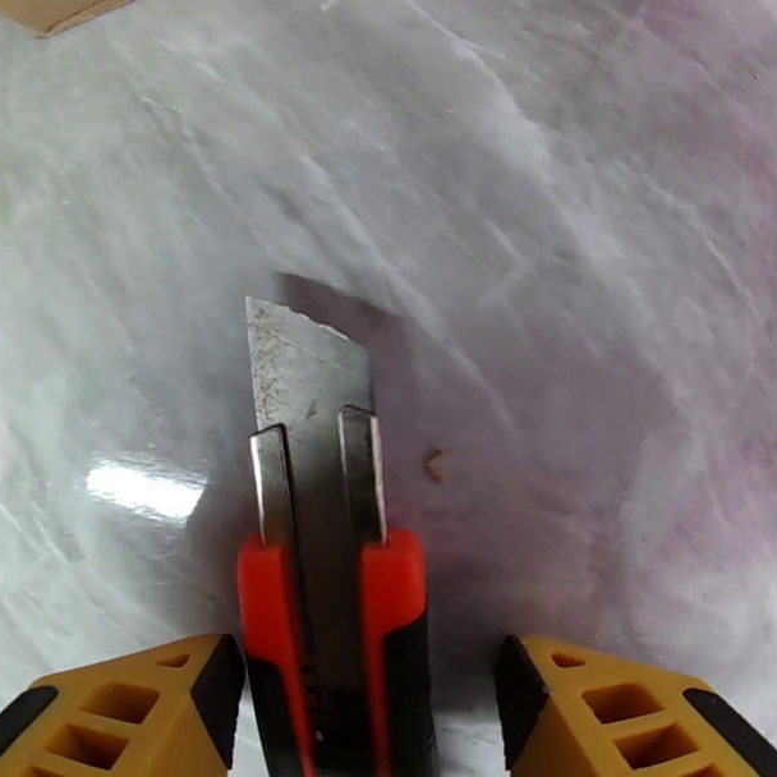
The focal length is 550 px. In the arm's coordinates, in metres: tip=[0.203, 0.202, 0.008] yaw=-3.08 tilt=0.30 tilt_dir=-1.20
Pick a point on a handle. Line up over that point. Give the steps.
Handle: pixel (391, 640)
Going straight down, the gripper lands at: (377, 658)
Gap right in the image ~ 0.003 m
Gap up in the image ~ 0.016 m
Image right, in the arm's axes = (cos(yaw), sin(yaw)) = (cos(-3.08), sin(-3.08)) = (-0.998, -0.062)
Image up, in the arm's axes = (-sin(yaw), cos(yaw)) = (0.062, -0.998)
Move = gap right * image right + gap up * image up = 0.003 * (-0.998, -0.062) + 0.016 * (0.062, -0.998) = (-0.002, -0.016) m
Goal = tip + move = (0.203, 0.202) + (-0.002, -0.016) = (0.201, 0.186) m
Length of the move = sqrt((-0.002)**2 + (-0.016)**2) = 0.016 m
Lined up before the move (within 0.02 m)? 0.016 < 0.02, so yes
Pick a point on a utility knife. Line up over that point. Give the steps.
Utility knife: pixel (315, 510)
Going straight down, the gripper lands at: (377, 658)
Gap right in the image ~ -0.009 m
Gap up in the image ~ 0.034 m
Image right, in the arm's axes = (cos(yaw), sin(yaw)) = (cos(-3.08), sin(-3.08)) = (-0.998, -0.062)
Image up, in the arm's axes = (-sin(yaw), cos(yaw)) = (0.062, -0.998)
Move = gap right * image right + gap up * image up = -0.009 * (-0.998, -0.062) + 0.034 * (0.062, -0.998) = (0.011, -0.033) m
Goal = tip + move = (0.203, 0.202) + (0.011, -0.033) = (0.214, 0.169) m
Length of the move = sqrt(0.011**2 + (-0.033)**2) = 0.035 m
Lined up before the move (within 0.02 m)? 0.035 >= 0.02, so no
